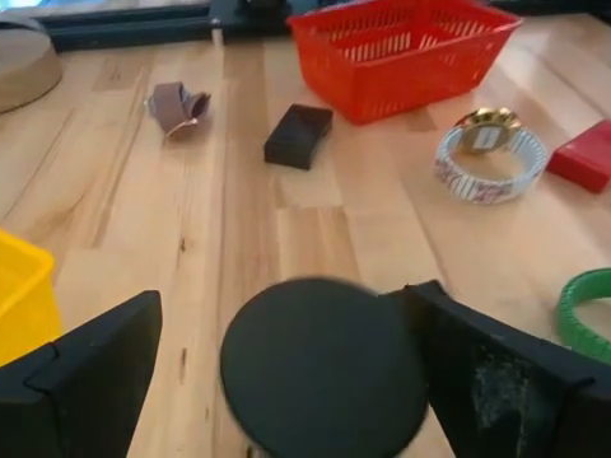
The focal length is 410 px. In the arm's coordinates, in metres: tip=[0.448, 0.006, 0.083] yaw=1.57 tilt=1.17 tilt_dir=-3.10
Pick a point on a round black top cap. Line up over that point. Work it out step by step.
Round black top cap: at (326, 386)
Spot straight below the gripper: (286, 304)
Offset right in the image ≈ 0.007 m
Offset up in the image ≈ -0.025 m
Image right, in the arm's axes = (cos(yaw), sin(yaw)) = (cos(1.57), sin(1.57)) = (0.001, 1.000)
Image up, in the arm's axes = (-sin(yaw), cos(yaw)) = (-1.000, 0.001)
Move = offset right * image right + offset up * image up = 0.007 * (0.001, 1.000) + (-0.025) * (-1.000, 0.001) = (0.025, 0.007) m
Target = tip + move = (0.448, 0.006) + (0.025, 0.007) = (0.473, 0.013) m
Length of the move = sqrt(0.025^2 + 0.007^2) = 0.026 m
Lined up before moving (within 0.02 m)? 0.026 >= 0.02, so no
